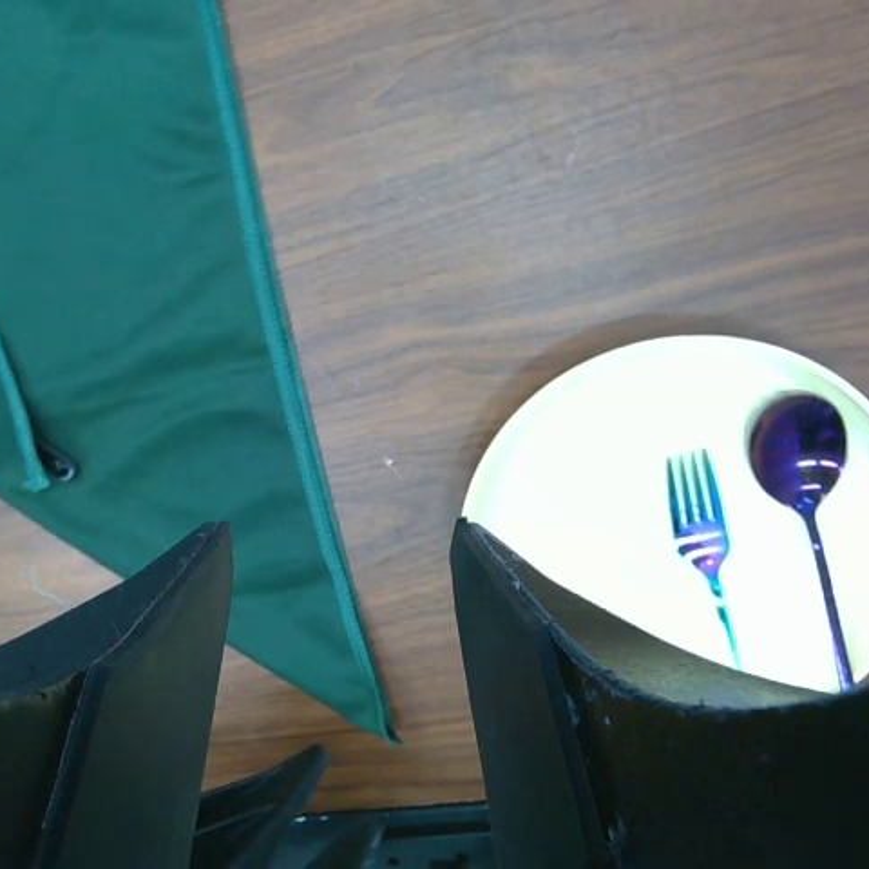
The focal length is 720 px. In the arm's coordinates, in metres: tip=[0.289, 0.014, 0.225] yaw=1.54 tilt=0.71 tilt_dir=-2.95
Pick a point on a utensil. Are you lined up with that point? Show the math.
Utensil: pixel (799, 433)
Going straight down, the gripper lands at: (425, 404)
Error right in the picture ≈ 0.165 m
Error up in the picture ≈ -0.006 m
Picture right, in the arm's axes = (cos(yaw), sin(yaw)) = (cos(1.54), sin(1.54)) = (0.031, 1.000)
Picture up, in the arm's axes = (-sin(yaw), cos(yaw)) = (-1.000, 0.031)
Move = error right · picture right + error up · picture up = 0.165 · (0.031, 1.000) + (-0.006) · (-1.000, 0.031) = (0.011, 0.165) m
New position = tip + move = (0.289, 0.014) + (0.011, 0.165) = (0.300, 0.179) m
Length of the move = √(0.011² + 0.165²) = 0.165 m
Lined up (within 0.02 m)? 0.165 ≥ 0.02, so no
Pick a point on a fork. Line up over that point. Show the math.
Fork: pixel (696, 498)
Going straight down, the gripper lands at: (425, 404)
Error right in the picture ≈ 0.129 m
Error up in the picture ≈ -0.041 m
Picture right, in the arm's axes = (cos(yaw), sin(yaw)) = (cos(1.54), sin(1.54)) = (0.031, 1.000)
Picture up, in the arm's axes = (-sin(yaw), cos(yaw)) = (-1.000, 0.031)
Move = error right · picture right + error up · picture up = 0.129 · (0.031, 1.000) + (-0.041) · (-1.000, 0.031) = (0.045, 0.128) m
New position = tip + move = (0.289, 0.014) + (0.045, 0.128) = (0.334, 0.142) m
Length of the move = √(0.045² + 0.128²) = 0.136 m
Already lined up (within 0.02 m)? 0.136 ≥ 0.02, so no
